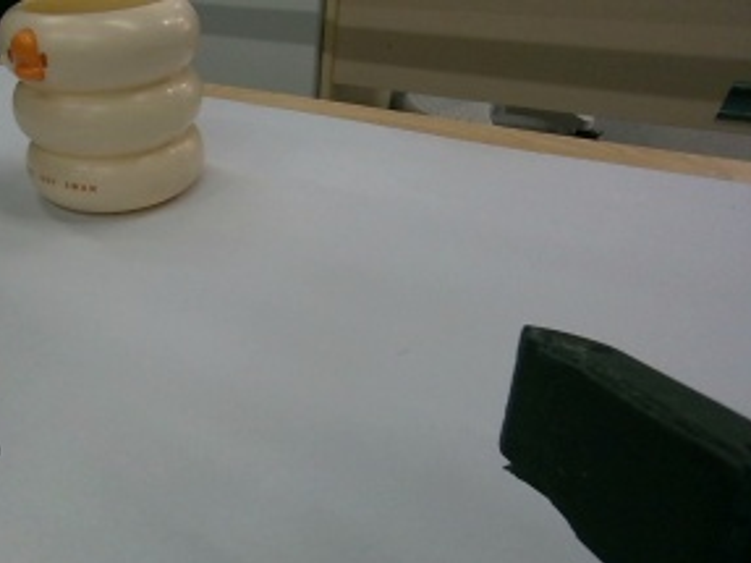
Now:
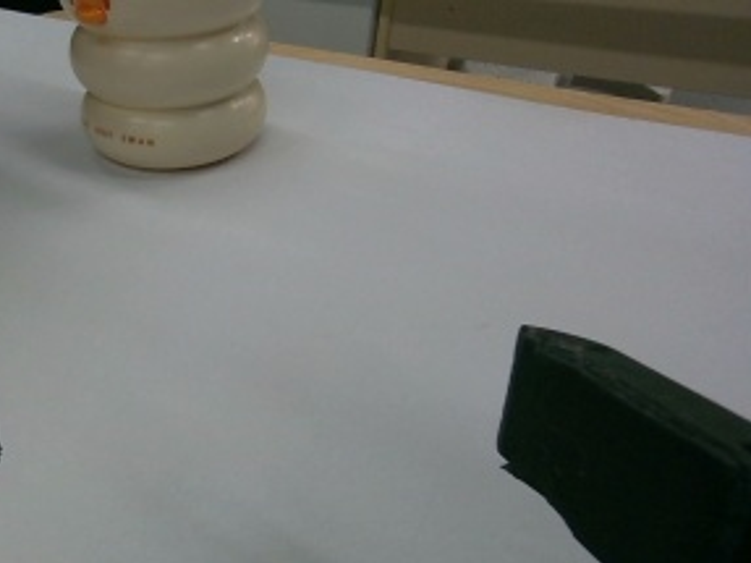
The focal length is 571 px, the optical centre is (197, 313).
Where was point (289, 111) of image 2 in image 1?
[229, 152]
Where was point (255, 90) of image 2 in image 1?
[192, 135]
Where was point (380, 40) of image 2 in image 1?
[325, 75]
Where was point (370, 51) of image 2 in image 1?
[315, 86]
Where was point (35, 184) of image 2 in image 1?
out of view
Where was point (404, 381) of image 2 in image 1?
[332, 409]
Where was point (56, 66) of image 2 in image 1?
[0, 117]
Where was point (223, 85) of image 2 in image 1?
[161, 132]
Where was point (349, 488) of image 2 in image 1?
[280, 515]
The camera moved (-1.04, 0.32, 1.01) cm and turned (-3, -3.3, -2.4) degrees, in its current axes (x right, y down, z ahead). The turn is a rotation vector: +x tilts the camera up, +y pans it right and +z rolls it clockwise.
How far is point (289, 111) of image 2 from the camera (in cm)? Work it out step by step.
Same point in image 1: (229, 152)
Lens distortion: small
Without the rotation = (229, 152) rotated by (3, 3.3, 2.4) degrees = (270, 120)
Disparity in x = 270 − 289 = -19 px
Pixels from centre = 270 − 197 = 73 px
Depth = (focal length × move right − pixels from centre × move ahead) / disparity = (571 × (-1.04) − 73 × 1.01) / (-19) = (-593.84 − 73.73) / (-19) = -667.57 / (-19) = 35.1 cm
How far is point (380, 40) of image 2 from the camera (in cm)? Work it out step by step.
Same point in image 1: (325, 75)
Lens distortion: small
Without the rotation = (325, 75) rotated by (3, 3.3, 2.4) degrees = (374, 42)
Disparity in x = 374 − 380 = -6 px, too small to triangulate
Depth ≈ 137.7 cm
